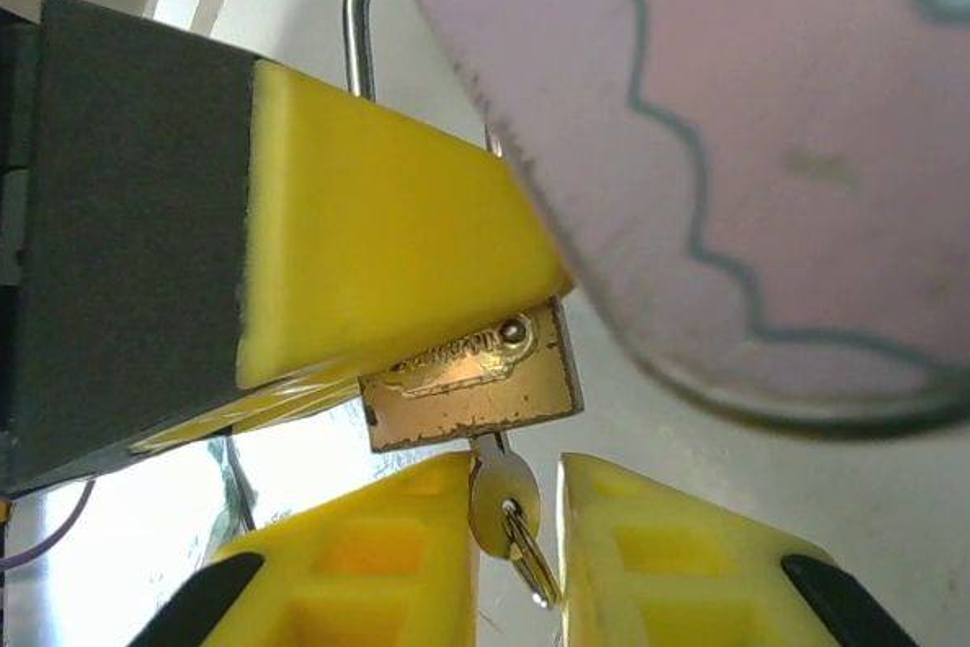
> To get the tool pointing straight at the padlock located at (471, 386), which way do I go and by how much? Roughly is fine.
1cm to the left and 2cm up
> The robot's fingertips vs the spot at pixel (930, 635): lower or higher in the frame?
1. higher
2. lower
1.
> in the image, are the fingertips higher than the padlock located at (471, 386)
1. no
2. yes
1.
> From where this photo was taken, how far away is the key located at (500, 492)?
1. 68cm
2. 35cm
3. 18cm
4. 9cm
4.
